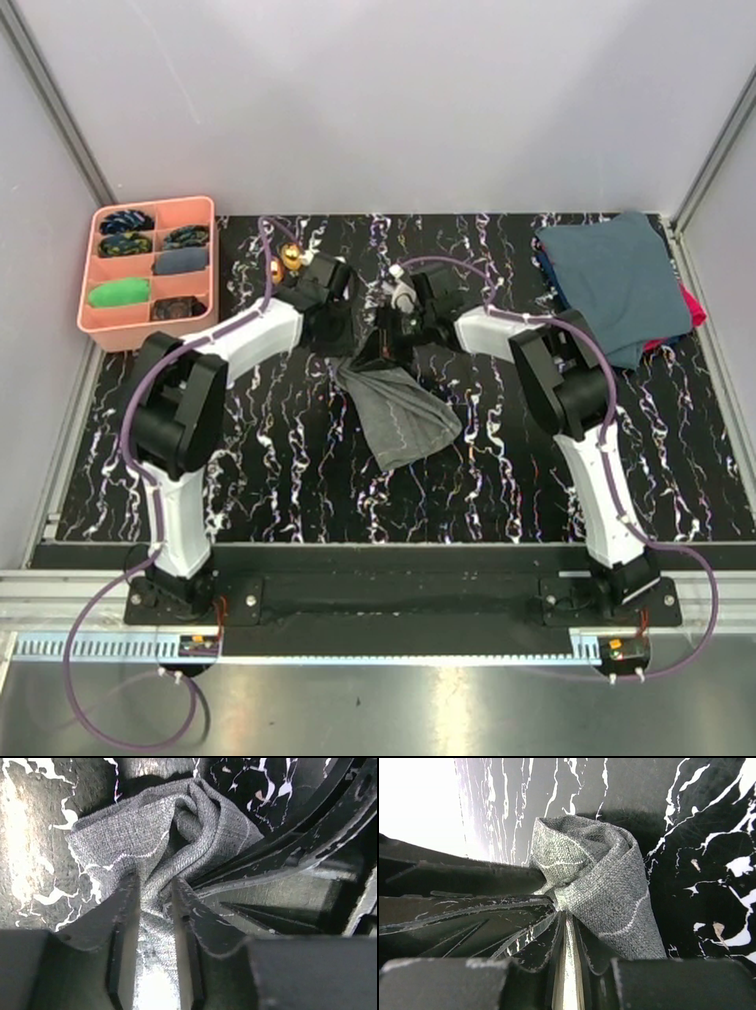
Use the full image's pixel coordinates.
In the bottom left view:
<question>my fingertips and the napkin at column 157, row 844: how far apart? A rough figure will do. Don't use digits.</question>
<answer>Two centimetres</answer>
